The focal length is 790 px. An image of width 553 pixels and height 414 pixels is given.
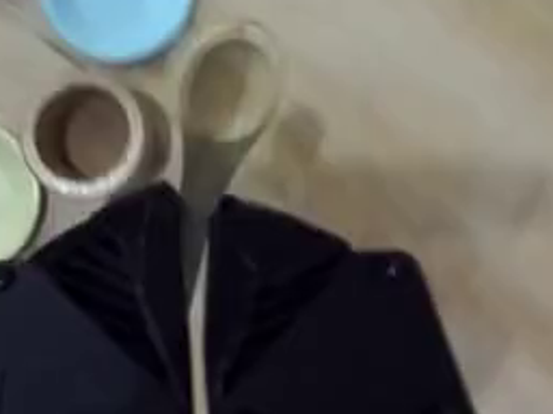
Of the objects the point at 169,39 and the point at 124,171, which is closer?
the point at 124,171

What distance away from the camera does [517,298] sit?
0.427 meters

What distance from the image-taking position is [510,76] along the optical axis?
1.382ft

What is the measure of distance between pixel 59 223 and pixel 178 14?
0.125 meters

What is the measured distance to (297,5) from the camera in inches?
16.14

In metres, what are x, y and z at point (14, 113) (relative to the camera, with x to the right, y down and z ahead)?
(-0.138, -0.049, 0.401)

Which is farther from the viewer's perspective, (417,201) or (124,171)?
(417,201)

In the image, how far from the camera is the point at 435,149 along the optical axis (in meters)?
0.420

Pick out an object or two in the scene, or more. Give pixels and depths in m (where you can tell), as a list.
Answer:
- wooden spoon (225, 104)
- brown wooden container (83, 134): 0.362 m

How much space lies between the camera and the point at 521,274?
426 millimetres

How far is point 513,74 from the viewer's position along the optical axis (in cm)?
42.1

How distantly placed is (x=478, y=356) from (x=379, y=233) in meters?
0.080

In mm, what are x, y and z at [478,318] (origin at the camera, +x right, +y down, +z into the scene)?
(102, 56, 425)

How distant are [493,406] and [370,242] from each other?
0.342 feet

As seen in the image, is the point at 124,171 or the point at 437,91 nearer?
the point at 124,171

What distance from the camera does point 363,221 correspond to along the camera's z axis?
16.47 inches

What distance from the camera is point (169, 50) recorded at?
1.327 ft

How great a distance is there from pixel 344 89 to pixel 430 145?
0.174 feet
